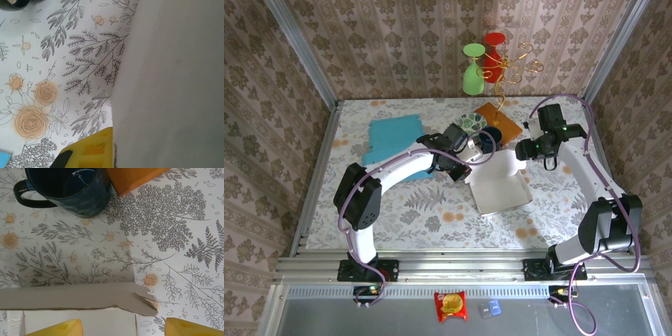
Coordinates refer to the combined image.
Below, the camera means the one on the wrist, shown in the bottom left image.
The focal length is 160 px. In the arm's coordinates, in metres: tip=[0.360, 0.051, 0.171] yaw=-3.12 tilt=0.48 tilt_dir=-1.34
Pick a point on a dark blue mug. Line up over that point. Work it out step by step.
Dark blue mug: at (72, 188)
Spot straight below the gripper: (133, 290)
Offset right in the image ≈ -0.094 m
Offset up in the image ≈ 0.166 m
Image right, in the arm's axes = (cos(yaw), sin(yaw)) = (cos(-3.12), sin(-3.12)) = (-1.000, -0.022)
Image up, in the arm's axes = (-sin(yaw), cos(yaw)) = (0.022, -1.000)
Move = offset right × image right + offset up × image up = -0.094 × (-1.000, -0.022) + 0.166 × (0.022, -1.000) = (0.098, -0.164) m
Goal = tip + move = (0.360, 0.051) + (0.098, -0.164) = (0.458, -0.113) m
Length of the move = √(0.098² + (-0.164)²) = 0.191 m
Already lined up (within 0.02 m)? 0.191 ≥ 0.02, so no
